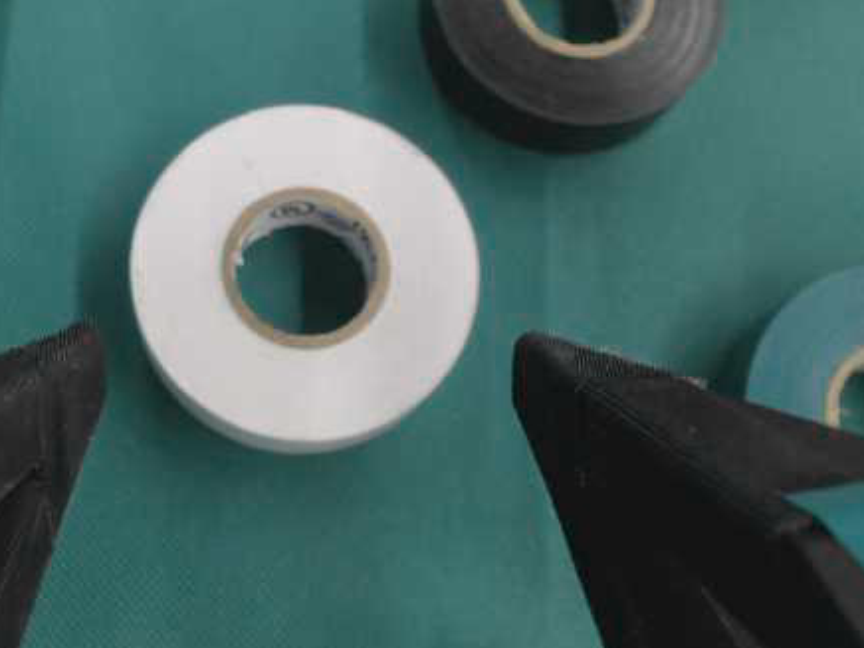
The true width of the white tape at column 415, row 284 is 75 millimeters.
